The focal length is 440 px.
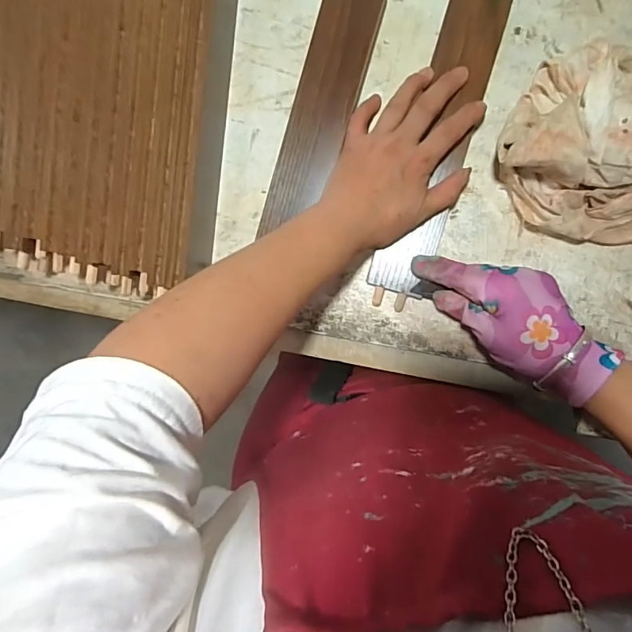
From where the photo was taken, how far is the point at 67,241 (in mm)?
391

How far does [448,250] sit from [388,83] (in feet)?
0.51

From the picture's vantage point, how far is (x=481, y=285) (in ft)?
1.03

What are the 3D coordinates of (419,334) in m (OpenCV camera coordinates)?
(0.096, 0.016, 0.387)

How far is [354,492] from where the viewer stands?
0.20m

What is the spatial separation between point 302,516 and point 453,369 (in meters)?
0.24

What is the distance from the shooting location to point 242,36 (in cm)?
39.7

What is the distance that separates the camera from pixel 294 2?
1.271ft

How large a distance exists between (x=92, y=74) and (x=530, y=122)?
345 millimetres

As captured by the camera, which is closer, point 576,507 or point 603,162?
point 576,507

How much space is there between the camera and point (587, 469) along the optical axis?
0.22 m

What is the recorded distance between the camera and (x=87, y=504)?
183mm

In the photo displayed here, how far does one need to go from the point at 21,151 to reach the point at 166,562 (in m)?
0.35

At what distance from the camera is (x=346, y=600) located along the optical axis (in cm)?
15.6

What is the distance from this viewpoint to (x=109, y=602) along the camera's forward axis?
0.536ft

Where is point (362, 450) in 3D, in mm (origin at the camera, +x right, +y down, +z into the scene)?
(29, 76, 249)

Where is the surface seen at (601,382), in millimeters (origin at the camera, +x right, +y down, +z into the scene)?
(202, 47, 286)

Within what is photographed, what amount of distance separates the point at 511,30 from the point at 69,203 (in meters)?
0.39

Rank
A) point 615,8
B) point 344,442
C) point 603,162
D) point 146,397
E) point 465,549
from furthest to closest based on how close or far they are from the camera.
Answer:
point 615,8, point 603,162, point 344,442, point 146,397, point 465,549

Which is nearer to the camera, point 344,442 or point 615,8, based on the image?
point 344,442

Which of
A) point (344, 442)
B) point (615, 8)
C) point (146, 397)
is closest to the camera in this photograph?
point (146, 397)

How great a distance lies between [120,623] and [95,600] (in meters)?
0.01

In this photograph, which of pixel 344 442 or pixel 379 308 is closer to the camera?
pixel 344 442
